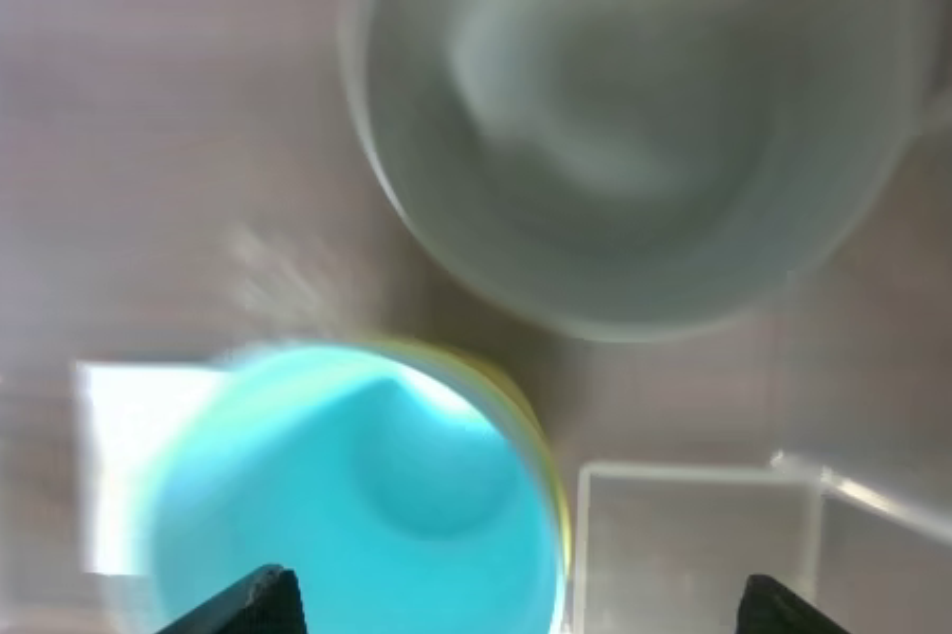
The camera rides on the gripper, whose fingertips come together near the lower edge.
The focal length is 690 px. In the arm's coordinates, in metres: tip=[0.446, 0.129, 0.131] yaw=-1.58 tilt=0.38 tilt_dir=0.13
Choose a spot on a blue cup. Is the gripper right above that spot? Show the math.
Blue cup: pixel (343, 474)
Where the gripper would land: (533, 464)
Offset right in the image ≈ -0.059 m
Offset up in the image ≈ -0.003 m
Image right, in the arm's axes = (cos(yaw), sin(yaw)) = (cos(-1.58), sin(-1.58)) = (-0.009, -1.000)
Image up, in the arm's axes = (-sin(yaw), cos(yaw)) = (1.000, -0.009)
Move = offset right × image right + offset up × image up = -0.059 × (-0.009, -1.000) + (-0.003) × (1.000, -0.009) = (-0.002, 0.059) m
New position = tip + move = (0.446, 0.129) + (-0.002, 0.059) = (0.444, 0.188) m
Length of the move = √((-0.002)² + 0.059²) = 0.059 m
Lined up (within 0.02 m)? 0.059 ≥ 0.02, so no
